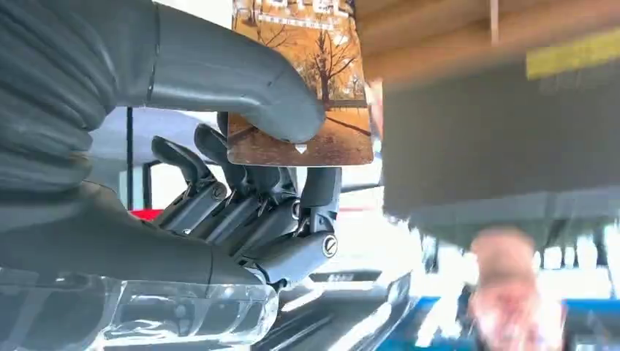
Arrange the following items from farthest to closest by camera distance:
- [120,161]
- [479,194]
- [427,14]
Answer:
[120,161] > [479,194] > [427,14]

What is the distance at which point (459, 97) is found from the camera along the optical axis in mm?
306

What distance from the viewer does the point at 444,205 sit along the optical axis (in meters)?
0.27

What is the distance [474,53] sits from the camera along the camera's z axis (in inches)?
7.73

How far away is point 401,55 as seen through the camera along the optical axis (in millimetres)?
216

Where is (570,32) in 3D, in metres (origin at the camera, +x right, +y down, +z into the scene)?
(0.145, -0.081, 0.174)

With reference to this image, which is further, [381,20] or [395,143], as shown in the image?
[395,143]

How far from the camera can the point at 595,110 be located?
0.805 ft

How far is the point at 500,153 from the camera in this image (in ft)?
0.87

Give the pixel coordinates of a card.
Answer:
[307, 81]

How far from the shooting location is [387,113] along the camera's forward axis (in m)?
0.34

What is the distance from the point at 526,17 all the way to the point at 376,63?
9.0cm

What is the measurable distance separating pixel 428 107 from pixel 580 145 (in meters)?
0.13

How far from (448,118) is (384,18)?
5.60 inches

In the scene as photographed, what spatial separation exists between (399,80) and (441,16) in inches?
1.85

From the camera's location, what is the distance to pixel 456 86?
311 mm

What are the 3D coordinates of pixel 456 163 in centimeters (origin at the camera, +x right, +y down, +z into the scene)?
(12.9, -1.3, 28.0)
